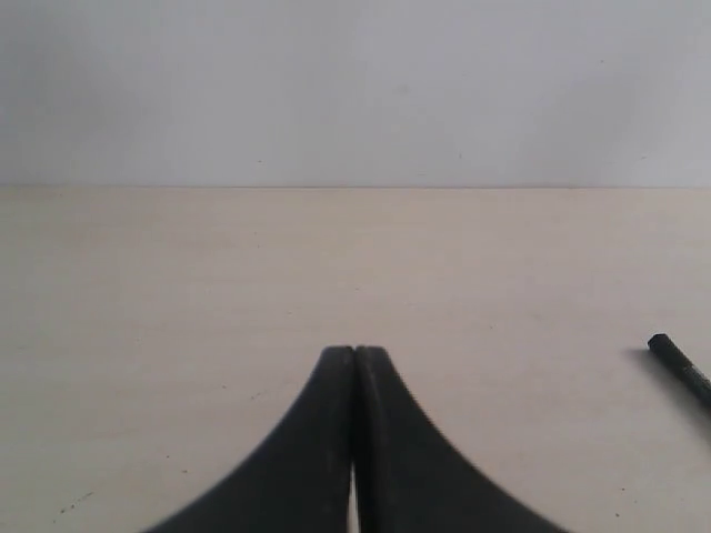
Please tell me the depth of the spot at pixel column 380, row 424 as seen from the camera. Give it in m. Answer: 0.084 metres
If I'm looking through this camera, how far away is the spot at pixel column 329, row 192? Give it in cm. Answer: 68.5 centimetres
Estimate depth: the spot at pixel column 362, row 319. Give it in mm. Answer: 457 millimetres
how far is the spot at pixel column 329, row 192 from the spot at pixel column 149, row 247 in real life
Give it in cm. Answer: 23.1 centimetres
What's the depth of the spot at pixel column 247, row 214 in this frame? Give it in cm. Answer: 62.0 centimetres
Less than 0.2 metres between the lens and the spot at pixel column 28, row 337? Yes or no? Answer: No
